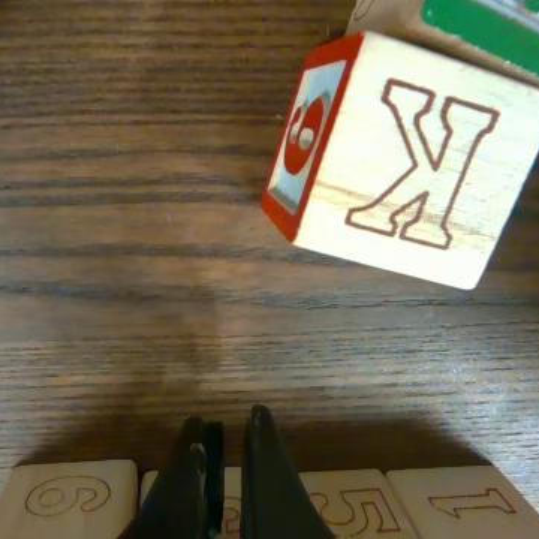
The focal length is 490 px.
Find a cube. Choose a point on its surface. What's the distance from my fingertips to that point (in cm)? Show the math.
Where the fingertips would meet: pixel (209, 442), depth ≈ 9.5 cm
Cube: pixel (415, 129), depth ≈ 6.5 cm
Forward = object depth - fingertip depth = 6.5 - 9.5 = -3.0 cm
Right of the fingertips ≈ 2.8 cm
Down from the fingertips ≈ -5.3 cm
Total distance = sqrt(forward^2 + right^2 + down^2) = sqrt((-3.0)^2 + 2.8^2 + (-5.3)^2) = 6.7 cm
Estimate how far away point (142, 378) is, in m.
0.109
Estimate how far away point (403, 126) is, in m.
0.065
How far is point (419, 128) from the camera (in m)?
0.065
